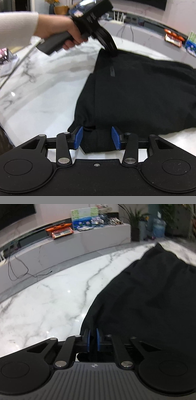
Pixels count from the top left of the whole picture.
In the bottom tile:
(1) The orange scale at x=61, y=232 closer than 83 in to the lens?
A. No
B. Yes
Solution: B
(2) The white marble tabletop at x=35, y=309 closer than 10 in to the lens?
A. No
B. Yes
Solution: B
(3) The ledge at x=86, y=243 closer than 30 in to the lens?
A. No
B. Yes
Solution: A
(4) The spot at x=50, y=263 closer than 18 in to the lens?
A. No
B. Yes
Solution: A
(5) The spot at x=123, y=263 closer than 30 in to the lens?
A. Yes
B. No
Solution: A
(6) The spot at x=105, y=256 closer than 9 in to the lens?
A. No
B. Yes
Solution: A
